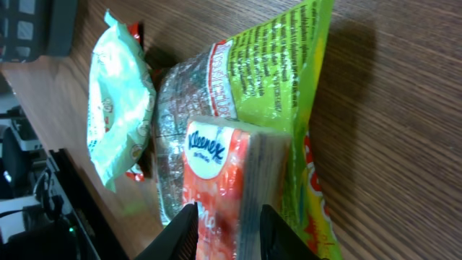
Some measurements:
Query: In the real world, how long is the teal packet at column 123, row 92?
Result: The longest visible dimension of the teal packet at column 123, row 92 is 10.2cm.
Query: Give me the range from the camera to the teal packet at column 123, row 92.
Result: Along the camera's viewing axis, the teal packet at column 123, row 92 is 17.1cm out.
